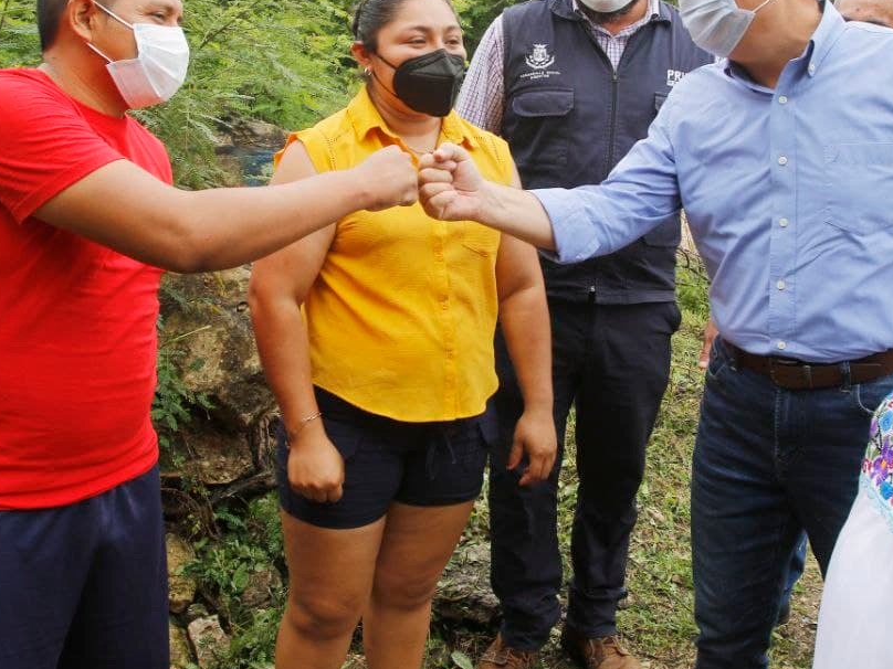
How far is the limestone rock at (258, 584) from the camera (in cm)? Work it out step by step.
Opposite edges: (243, 587), (282, 587)
Real size ≈ 14.6 cm
Size in the image = 282 - 243 = 39 px
Focal length ≈ 870 px
Depth = focal length · real size / size in the image = 870 · 14.6 / 39 = 325.7 cm
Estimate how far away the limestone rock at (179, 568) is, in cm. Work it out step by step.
Opposite edges: (174, 533), (178, 614)
Real size ≈ 29.0 cm
Size in the image = √((178 - 174)² + (614 - 533)²) = 81 px
Depth = focal length · real size / size in the image = 870 · 29.0 / 81 = 311.5 cm
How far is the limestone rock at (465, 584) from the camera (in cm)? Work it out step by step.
Opposite edges: (466, 543), (466, 625)
Real size ≈ 31.8 cm
Size in the image = 625 - 543 = 82 px
Depth = focal length · real size / size in the image = 870 · 31.8 / 82 = 337.4 cm
